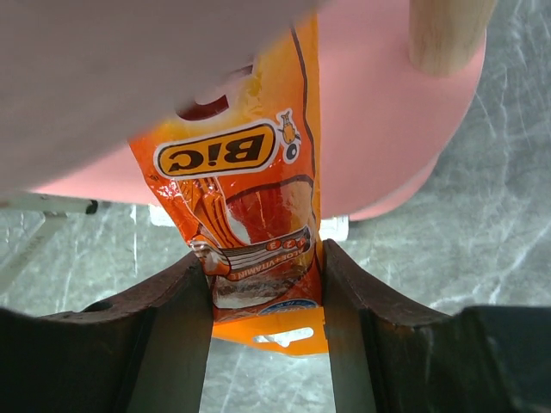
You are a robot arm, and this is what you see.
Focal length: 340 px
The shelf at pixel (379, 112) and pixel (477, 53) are 49 millimeters apart.
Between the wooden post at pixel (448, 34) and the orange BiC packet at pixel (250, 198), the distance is 99 millimeters.
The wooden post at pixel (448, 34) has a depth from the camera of 126 millimeters.
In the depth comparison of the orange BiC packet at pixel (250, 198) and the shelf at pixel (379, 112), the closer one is the orange BiC packet.
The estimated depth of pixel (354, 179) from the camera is 169 millimeters.
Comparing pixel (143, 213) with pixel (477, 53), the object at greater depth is pixel (143, 213).
